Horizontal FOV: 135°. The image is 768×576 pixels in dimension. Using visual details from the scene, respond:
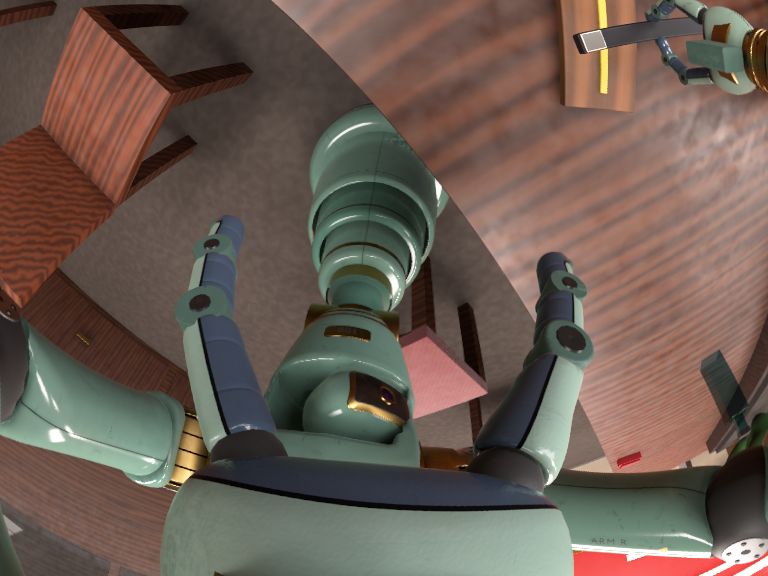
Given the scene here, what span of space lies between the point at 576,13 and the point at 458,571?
0.41 metres

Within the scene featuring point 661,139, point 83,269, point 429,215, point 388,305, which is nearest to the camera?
point 661,139

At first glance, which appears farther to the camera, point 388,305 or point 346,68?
point 388,305

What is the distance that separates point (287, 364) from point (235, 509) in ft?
1.23

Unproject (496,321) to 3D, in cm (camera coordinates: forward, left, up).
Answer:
(160.7, -58.1, -17.3)

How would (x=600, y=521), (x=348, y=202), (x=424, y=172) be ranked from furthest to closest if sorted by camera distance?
(x=424, y=172) → (x=348, y=202) → (x=600, y=521)

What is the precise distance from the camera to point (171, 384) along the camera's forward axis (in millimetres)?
2032

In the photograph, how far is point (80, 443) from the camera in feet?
0.43

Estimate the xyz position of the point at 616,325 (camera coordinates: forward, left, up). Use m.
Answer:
(0.511, -0.446, -0.072)

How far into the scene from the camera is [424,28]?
254 millimetres

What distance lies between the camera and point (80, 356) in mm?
1503

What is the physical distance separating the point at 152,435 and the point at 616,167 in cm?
58.0

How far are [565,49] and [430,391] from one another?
3.796ft

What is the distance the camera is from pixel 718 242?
364 mm

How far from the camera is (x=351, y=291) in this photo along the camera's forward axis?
0.53m

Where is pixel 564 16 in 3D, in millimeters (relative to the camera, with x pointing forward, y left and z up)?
(212, -184, 276)

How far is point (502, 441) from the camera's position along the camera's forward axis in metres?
0.04

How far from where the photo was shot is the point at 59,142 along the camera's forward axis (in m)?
0.56

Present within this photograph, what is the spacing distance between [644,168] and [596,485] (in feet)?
1.27

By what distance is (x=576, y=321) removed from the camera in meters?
0.07

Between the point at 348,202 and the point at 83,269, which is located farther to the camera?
the point at 83,269

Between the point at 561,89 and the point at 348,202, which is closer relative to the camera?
the point at 561,89

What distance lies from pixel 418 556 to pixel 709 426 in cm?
209.3
